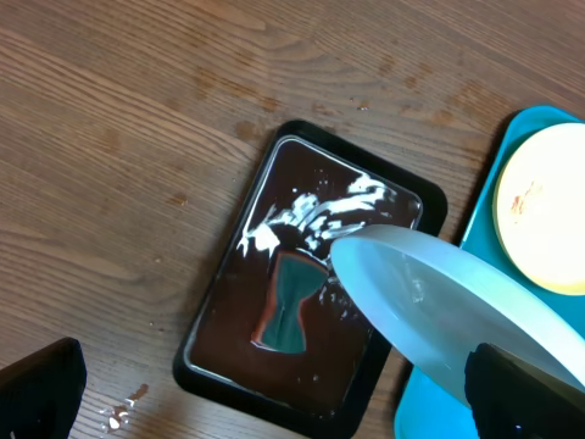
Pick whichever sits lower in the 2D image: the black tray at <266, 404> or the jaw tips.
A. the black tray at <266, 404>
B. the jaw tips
A
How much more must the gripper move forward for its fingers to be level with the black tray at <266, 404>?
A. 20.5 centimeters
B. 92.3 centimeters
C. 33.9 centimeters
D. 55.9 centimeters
A
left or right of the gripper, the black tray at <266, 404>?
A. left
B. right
A
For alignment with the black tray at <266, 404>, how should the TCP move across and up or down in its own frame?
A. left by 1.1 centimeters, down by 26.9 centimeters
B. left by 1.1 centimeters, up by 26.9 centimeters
A
